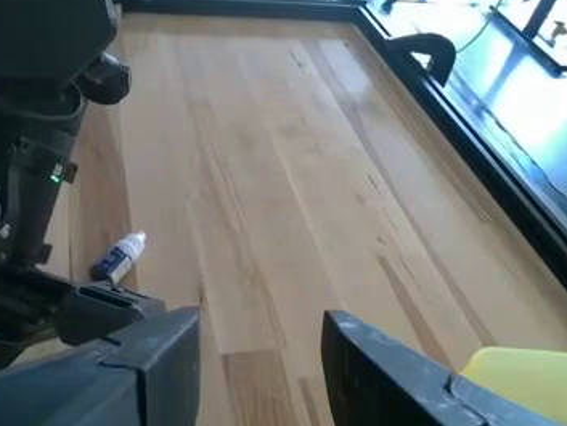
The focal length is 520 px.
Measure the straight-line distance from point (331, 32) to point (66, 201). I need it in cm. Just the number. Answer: 43.5
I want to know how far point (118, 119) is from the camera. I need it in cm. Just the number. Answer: 46.2
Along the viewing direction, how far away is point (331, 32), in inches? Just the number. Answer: 26.8
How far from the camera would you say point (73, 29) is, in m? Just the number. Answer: 0.147
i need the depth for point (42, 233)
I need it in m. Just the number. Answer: 0.213
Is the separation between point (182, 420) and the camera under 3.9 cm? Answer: No
